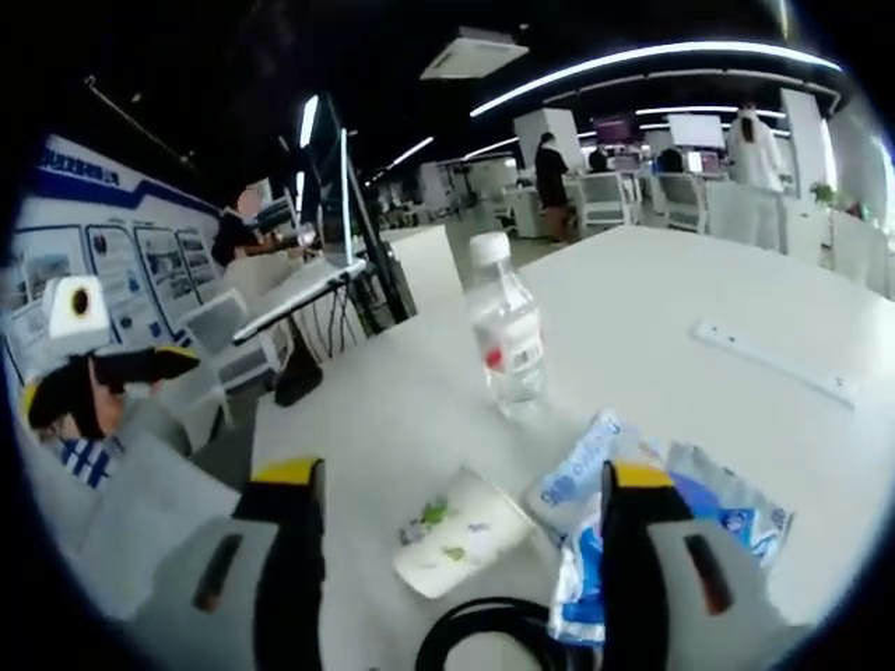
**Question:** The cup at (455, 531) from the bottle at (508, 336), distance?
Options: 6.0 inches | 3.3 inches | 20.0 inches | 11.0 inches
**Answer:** 6.0 inches

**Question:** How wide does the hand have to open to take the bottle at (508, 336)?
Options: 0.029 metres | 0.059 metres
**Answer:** 0.059 metres

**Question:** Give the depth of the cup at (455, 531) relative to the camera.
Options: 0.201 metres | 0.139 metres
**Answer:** 0.139 metres

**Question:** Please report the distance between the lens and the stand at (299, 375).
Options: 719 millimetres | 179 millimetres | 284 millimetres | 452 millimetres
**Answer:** 452 millimetres

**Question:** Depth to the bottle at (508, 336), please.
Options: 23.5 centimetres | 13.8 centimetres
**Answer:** 23.5 centimetres

